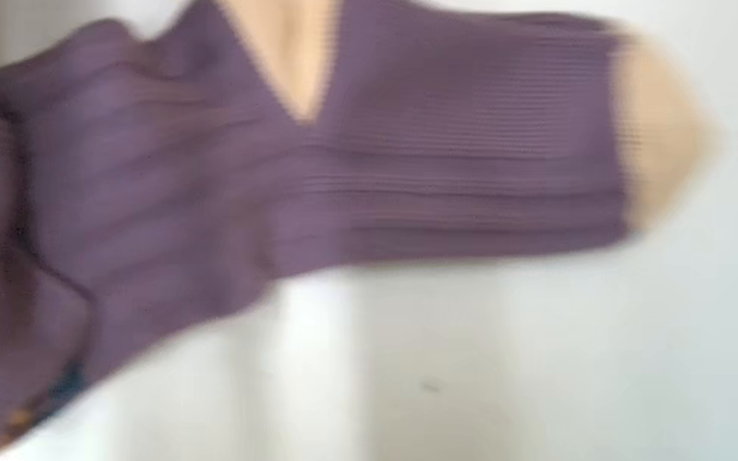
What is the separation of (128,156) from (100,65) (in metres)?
0.02

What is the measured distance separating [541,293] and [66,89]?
0.18 meters

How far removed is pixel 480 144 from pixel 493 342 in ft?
0.22

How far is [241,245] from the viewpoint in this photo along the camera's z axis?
154mm

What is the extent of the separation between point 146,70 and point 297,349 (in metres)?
0.10

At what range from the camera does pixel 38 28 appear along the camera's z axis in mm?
143

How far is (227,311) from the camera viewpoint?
0.504ft

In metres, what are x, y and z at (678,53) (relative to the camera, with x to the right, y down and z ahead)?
(0.119, -0.065, 0.251)

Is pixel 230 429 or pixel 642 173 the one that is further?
pixel 642 173

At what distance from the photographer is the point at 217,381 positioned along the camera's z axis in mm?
157

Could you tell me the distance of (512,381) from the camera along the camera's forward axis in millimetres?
205

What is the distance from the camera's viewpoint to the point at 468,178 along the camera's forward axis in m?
0.19

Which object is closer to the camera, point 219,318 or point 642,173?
point 219,318

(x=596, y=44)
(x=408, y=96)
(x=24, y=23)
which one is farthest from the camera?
(x=596, y=44)

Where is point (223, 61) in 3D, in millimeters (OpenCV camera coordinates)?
(-45, -48, 154)

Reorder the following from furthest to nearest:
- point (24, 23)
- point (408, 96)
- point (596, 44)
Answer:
point (596, 44) > point (408, 96) > point (24, 23)

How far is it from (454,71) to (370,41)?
1.23 inches

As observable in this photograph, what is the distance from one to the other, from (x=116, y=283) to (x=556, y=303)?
0.534ft

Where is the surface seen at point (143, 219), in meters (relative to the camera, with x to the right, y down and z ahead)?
(-0.065, -0.003, 0.138)

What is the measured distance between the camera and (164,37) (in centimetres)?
15.0

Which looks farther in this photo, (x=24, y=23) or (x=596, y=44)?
(x=596, y=44)

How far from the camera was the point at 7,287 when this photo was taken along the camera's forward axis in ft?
0.39

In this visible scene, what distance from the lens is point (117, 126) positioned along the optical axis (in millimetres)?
133
